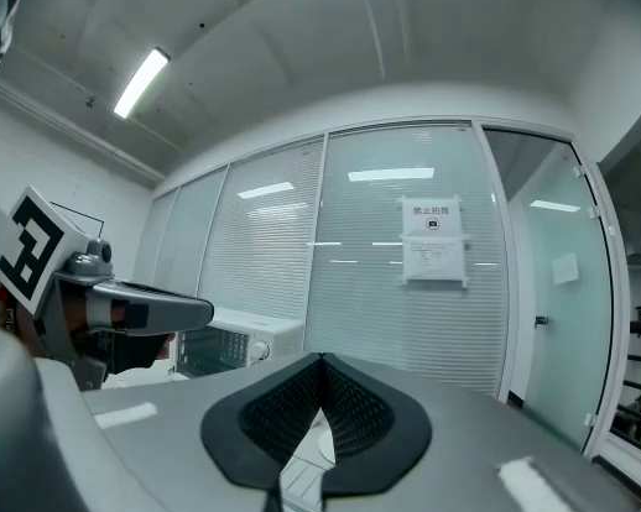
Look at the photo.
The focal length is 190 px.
Input: How far back from the lens is the surface at (x=333, y=151)?
Output: It's roughly 1.3 meters from the lens.
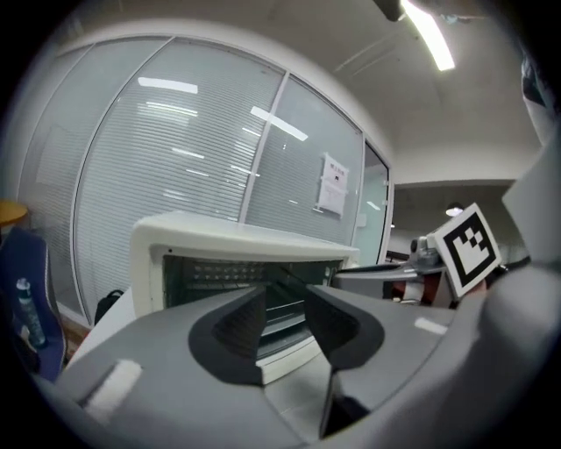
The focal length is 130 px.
Input: How far back from the lens is the surface at (x=387, y=121)?
Output: It's roughly 1.7 meters from the lens.
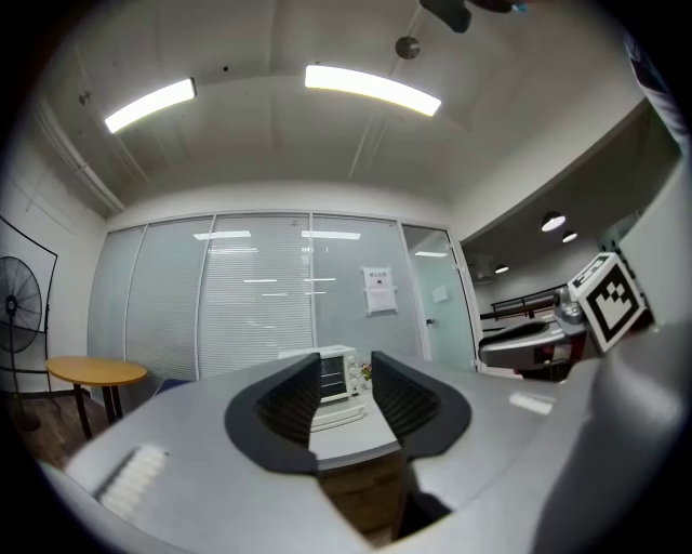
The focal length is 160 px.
Input: How far back from the lens is the surface at (x=257, y=209)?
Output: It's roughly 1.6 meters from the lens.
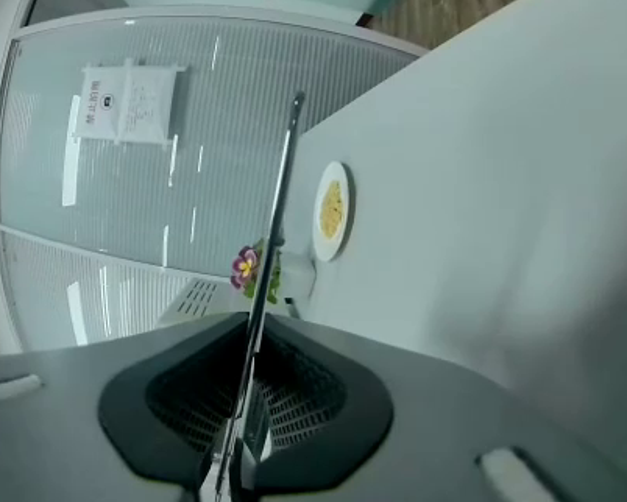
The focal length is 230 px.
Input: How far back from the lens is the surface at (x=116, y=287)?
Output: It's roughly 0.8 meters from the lens.
